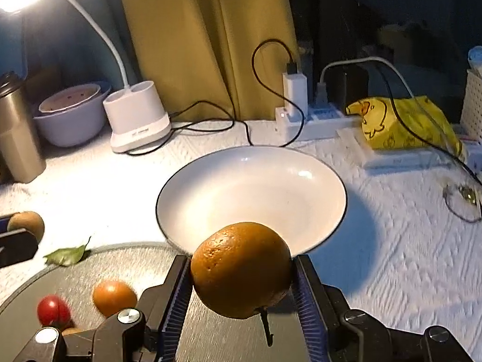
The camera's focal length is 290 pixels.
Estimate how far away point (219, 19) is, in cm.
36.2
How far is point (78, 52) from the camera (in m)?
0.455
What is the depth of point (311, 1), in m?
0.376
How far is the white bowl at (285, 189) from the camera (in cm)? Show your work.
Real size ~ 17.5 cm
Opposite edges: (157, 198), (346, 202)
Apparent size = sqrt((346 - 157)**2 + (202 - 198)**2) = 189 px
Depth = focal length * real size / apparent size = 290 * 17.5 / 189 = 26.9 cm
